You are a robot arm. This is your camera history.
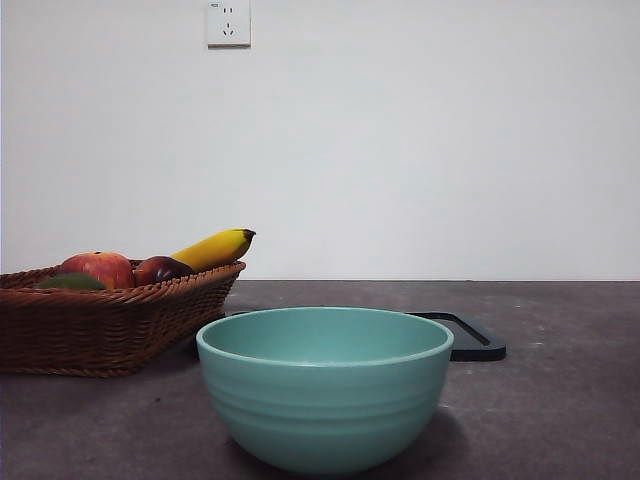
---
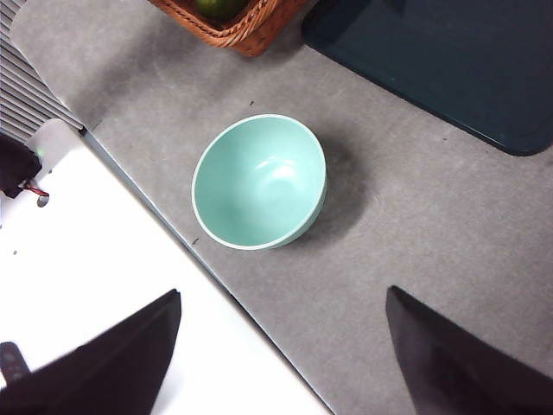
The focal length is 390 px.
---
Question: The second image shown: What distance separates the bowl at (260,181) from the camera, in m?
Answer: 0.378 metres

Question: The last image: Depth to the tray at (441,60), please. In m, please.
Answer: 0.353 metres

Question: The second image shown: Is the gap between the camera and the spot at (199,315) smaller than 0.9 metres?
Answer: yes

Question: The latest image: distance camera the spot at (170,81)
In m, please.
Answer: 0.470 metres

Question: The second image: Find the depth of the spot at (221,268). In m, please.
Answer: 0.370 metres

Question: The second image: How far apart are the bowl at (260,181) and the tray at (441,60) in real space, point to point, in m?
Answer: 0.198 metres

